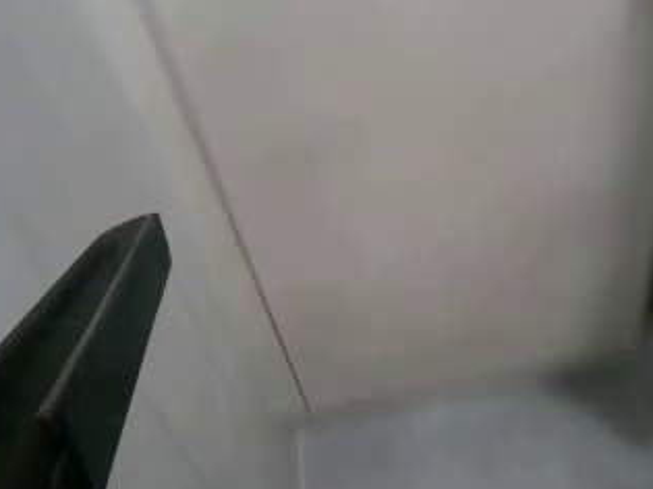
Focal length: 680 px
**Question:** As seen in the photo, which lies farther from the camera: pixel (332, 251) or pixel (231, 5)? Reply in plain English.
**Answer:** Of pixel (332, 251) and pixel (231, 5), the one with the larger depth is pixel (332, 251).

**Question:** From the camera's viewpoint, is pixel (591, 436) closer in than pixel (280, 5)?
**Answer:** No

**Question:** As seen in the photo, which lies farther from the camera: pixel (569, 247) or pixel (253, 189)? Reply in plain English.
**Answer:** Out of pixel (569, 247) and pixel (253, 189), the one further from the camera is pixel (569, 247).

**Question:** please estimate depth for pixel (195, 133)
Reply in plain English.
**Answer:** The camera is separated from pixel (195, 133) by 494 millimeters.

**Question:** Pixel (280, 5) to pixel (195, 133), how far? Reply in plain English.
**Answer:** Taking depth into account, pixel (280, 5) and pixel (195, 133) are 112 millimeters apart.

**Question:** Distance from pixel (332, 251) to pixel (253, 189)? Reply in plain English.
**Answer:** The segment joining pixel (253, 189) and pixel (332, 251) has a length of 100 millimeters.

